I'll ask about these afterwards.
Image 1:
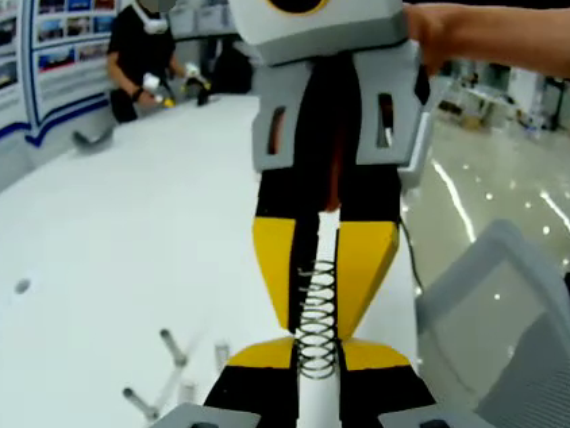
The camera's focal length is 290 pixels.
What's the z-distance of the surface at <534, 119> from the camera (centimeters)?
It's roughly 405.5 centimeters from the lens.

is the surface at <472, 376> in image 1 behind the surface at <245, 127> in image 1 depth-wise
No.

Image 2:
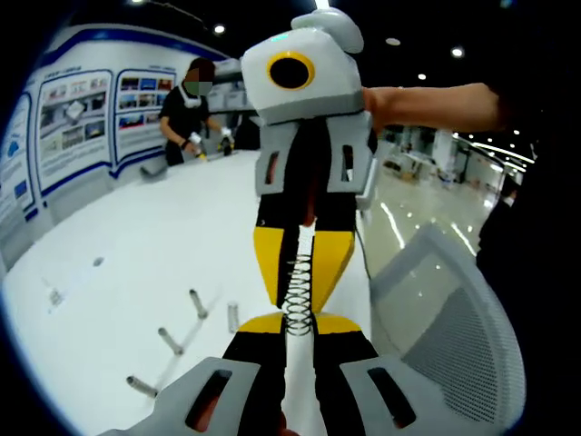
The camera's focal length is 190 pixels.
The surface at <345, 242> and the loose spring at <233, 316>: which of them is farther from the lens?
That's the loose spring at <233, 316>.

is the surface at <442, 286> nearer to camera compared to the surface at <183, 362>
No.

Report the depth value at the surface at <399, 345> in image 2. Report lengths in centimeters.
The camera is 21.9 centimeters from the surface at <399, 345> in image 2.

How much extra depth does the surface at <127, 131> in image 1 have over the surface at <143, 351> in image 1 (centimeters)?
Around 78.2 centimeters, I think.

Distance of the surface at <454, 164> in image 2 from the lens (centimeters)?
Maybe 434.4 centimeters.

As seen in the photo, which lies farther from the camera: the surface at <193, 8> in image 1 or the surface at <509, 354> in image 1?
The surface at <193, 8> in image 1 is further away.

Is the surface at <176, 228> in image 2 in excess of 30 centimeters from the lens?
Yes.

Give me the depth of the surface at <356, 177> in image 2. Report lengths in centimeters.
The depth is 10.2 centimeters.

